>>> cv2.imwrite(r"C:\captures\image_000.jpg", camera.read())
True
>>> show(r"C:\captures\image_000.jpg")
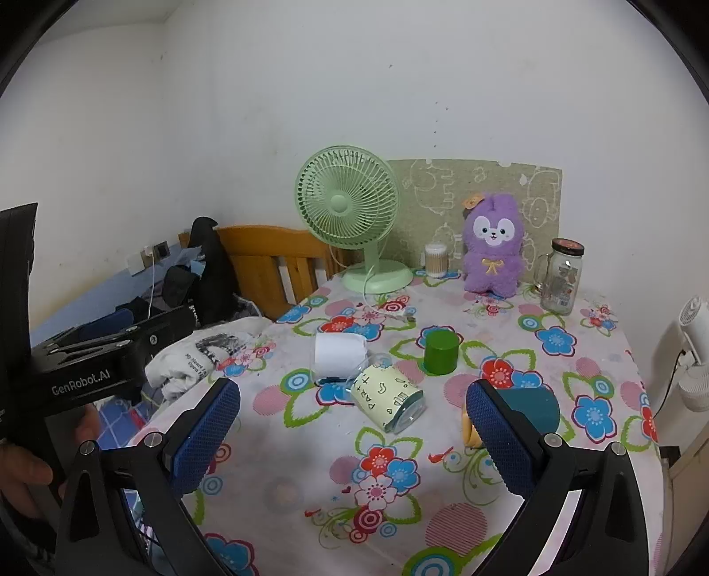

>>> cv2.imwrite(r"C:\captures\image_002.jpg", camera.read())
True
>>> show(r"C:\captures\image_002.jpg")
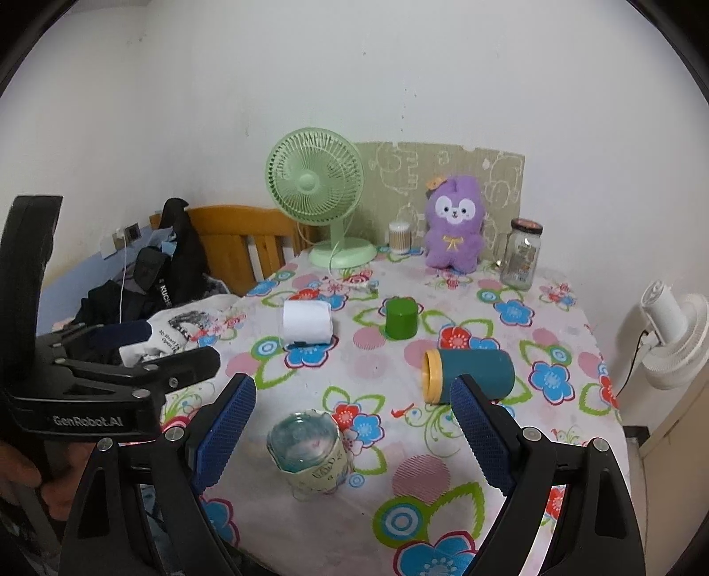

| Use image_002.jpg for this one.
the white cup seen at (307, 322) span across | 74 millimeters |
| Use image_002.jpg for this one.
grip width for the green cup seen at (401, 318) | 49 millimeters |
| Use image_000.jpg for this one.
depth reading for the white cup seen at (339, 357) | 352 millimeters |
